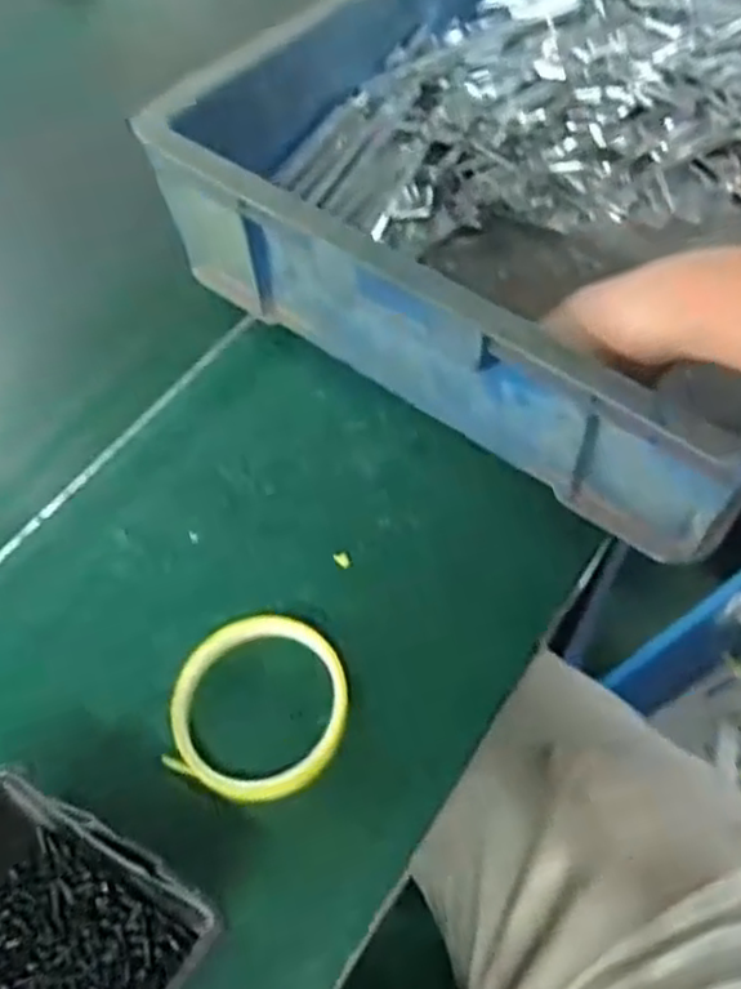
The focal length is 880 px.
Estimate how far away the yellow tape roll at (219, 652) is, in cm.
44.9
